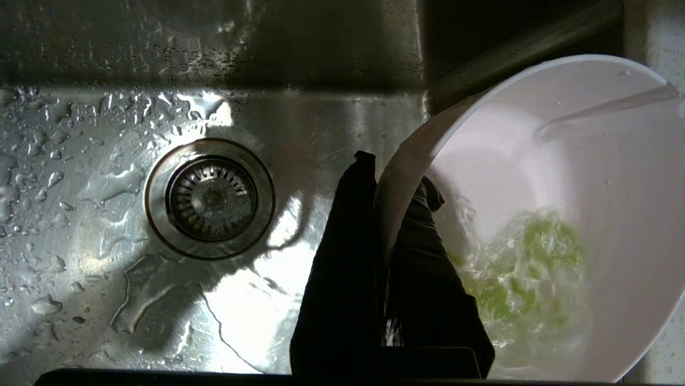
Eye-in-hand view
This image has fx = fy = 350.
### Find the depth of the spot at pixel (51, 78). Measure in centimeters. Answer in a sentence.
From the lens, the spot at pixel (51, 78) is about 27.7 centimeters away.

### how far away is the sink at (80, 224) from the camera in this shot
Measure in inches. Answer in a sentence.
The camera is separated from the sink at (80, 224) by 11.6 inches.

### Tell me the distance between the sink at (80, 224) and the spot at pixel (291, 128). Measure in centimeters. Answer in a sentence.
The real-world distance between the sink at (80, 224) and the spot at pixel (291, 128) is approximately 20.3 centimeters.

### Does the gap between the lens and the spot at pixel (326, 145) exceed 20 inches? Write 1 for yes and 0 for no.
0

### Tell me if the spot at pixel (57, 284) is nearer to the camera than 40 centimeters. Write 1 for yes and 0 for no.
1

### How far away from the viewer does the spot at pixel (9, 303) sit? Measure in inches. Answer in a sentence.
The spot at pixel (9, 303) is at a depth of 11.3 inches.

